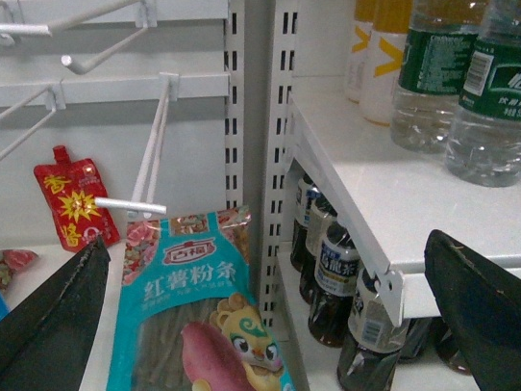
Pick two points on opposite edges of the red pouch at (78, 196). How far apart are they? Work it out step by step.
True size ≈ 8.5 cm
Opposite edges: (50, 208), (104, 187)
Apparent size = √((104 − 50)² + (208 − 187)²) = 58 px
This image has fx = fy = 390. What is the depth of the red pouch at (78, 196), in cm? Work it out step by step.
Distance = focal length × true size / apparent size = 390 × 8.5 / 58 = 57.2 cm
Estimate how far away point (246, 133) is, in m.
0.60
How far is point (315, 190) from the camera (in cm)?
55.9
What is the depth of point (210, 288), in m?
0.48
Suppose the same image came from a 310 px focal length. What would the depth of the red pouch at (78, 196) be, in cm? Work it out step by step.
Distance = focal length × true size / apparent size = 310 × 8.5 / 58 = 45.4 cm
